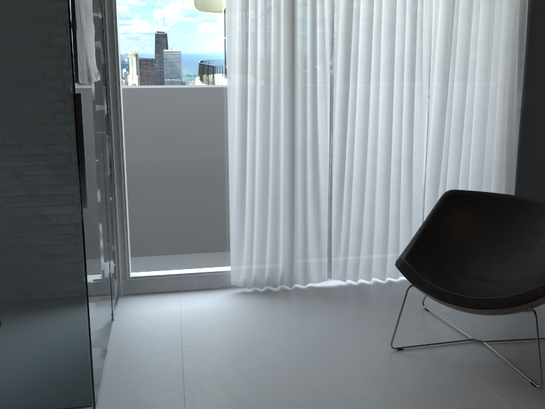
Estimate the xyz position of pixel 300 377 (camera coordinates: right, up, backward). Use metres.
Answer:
(0.12, -0.77, -2.70)

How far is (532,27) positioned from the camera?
11.6 feet

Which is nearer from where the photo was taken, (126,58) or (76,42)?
(76,42)

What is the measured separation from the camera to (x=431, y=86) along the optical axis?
11.7 feet

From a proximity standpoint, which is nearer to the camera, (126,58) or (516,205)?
(516,205)

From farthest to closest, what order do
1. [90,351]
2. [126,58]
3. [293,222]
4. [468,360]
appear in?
[293,222] > [126,58] > [468,360] > [90,351]

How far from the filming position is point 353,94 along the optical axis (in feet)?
11.5

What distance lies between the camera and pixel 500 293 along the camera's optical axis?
2869mm

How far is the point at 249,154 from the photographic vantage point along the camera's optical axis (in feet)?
11.5

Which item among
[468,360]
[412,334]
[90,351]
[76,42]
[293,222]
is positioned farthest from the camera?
[293,222]

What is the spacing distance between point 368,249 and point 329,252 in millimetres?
251

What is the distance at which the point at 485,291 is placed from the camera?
9.59 ft

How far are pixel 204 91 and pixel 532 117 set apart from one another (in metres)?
1.99

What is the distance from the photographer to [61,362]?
240cm

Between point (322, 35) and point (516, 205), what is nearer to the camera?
point (516, 205)

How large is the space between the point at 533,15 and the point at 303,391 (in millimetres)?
2578

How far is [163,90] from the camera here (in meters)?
3.43

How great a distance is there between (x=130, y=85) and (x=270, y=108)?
2.66ft

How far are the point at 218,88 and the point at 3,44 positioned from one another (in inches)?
60.4

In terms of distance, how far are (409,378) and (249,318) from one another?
0.97 meters

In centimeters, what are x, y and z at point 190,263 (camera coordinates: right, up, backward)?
(-51, -36, -371)

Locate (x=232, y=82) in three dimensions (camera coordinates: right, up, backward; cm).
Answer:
(-23, 69, -336)

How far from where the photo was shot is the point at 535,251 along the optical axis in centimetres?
298
